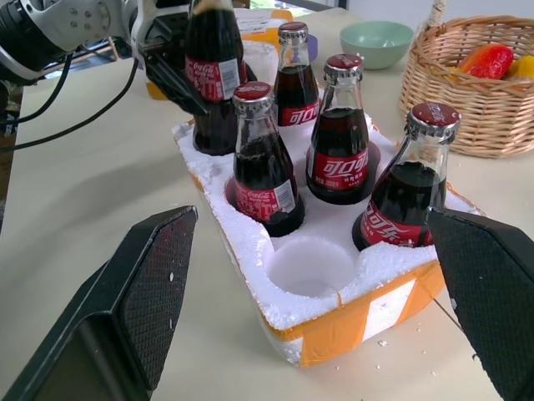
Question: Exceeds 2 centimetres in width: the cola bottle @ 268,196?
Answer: Yes

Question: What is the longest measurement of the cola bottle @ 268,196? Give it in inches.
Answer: 4.8 inches

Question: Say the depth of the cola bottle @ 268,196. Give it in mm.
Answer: 257 millimetres

